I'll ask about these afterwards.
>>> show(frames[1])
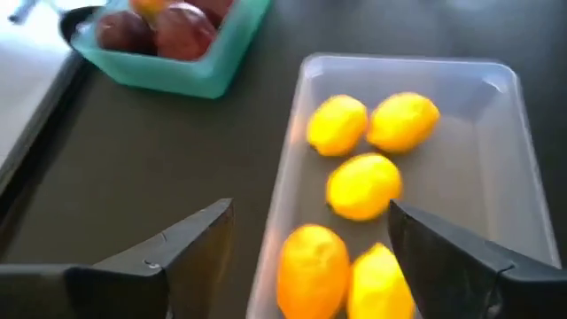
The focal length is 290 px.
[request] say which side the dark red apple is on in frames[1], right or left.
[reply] Left
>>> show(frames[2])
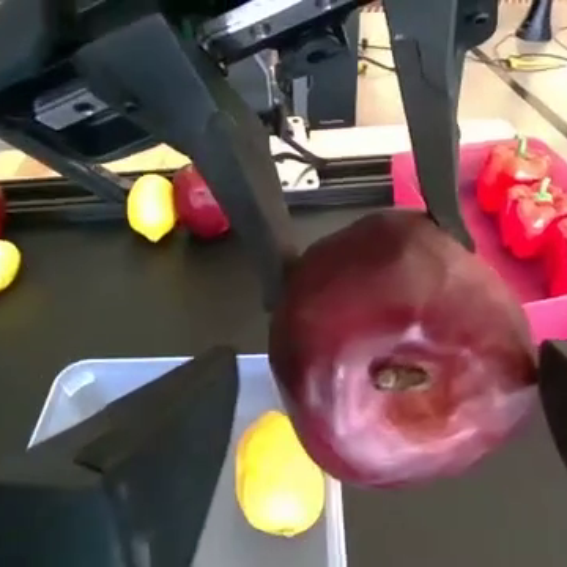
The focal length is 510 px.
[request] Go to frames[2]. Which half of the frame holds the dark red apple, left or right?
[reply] Right
